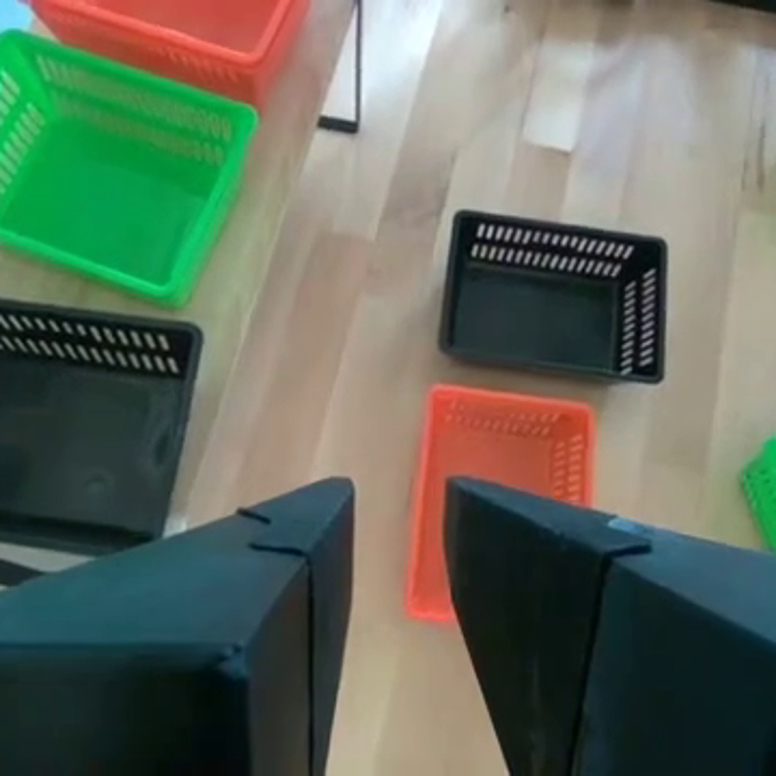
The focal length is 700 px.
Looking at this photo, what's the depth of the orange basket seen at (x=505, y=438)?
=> ~0.522 m.
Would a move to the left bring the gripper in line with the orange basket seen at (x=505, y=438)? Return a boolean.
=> False
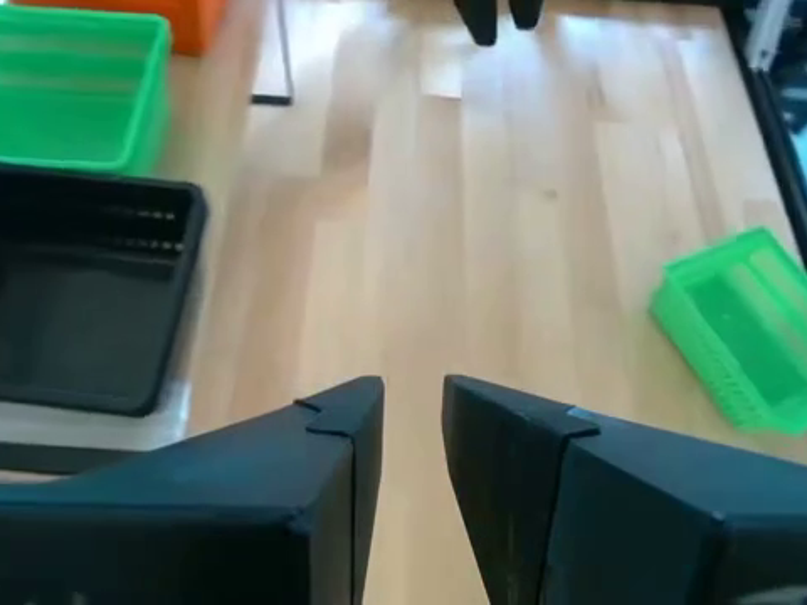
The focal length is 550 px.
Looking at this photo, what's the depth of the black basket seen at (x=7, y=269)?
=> ~0.310 m.
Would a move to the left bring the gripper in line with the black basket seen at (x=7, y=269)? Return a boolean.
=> True
